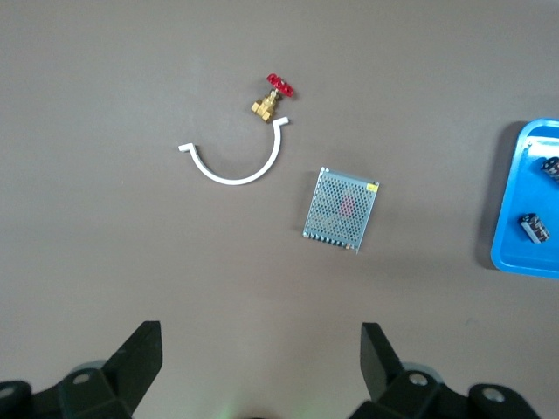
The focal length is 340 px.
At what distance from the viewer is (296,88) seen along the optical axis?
1.931ft

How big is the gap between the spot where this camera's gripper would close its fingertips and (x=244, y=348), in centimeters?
55.4

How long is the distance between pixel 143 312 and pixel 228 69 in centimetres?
49.5

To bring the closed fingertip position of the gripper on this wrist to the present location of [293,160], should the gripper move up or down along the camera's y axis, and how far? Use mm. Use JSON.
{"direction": "up", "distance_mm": 158}

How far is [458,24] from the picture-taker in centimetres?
55.6

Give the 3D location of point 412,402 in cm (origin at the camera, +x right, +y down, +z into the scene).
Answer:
(3.6, 5.3, 9.3)

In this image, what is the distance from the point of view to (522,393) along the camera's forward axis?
65.4 cm

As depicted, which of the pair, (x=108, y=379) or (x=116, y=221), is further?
(x=116, y=221)

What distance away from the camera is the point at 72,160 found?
0.633 m

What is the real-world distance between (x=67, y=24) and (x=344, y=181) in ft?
1.838

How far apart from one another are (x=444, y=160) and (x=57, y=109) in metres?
0.708

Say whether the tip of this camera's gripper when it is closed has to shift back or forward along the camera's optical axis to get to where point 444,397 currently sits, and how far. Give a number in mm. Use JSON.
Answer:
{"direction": "back", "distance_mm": 63}

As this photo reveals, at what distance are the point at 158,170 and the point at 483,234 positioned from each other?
606 mm

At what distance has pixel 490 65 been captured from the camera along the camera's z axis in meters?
0.563

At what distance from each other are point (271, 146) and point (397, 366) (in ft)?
1.718

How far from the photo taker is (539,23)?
0.549 meters

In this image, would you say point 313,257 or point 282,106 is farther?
point 313,257

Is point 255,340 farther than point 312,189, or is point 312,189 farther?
point 255,340

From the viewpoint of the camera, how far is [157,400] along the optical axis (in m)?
0.705

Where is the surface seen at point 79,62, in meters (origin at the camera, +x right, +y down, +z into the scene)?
(-0.366, -0.272, 0.603)

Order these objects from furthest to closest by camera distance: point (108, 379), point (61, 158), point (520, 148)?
point (61, 158) → point (520, 148) → point (108, 379)

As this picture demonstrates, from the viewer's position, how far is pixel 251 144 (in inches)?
23.97

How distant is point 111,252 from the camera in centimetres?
65.9

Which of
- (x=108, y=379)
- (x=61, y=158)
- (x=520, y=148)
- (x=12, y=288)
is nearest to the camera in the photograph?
(x=108, y=379)

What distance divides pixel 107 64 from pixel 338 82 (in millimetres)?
412

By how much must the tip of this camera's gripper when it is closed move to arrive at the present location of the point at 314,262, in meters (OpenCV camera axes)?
(0.071, 0.030, 0.473)

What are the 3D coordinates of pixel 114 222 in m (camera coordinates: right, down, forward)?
(-0.322, 0.017, 0.648)
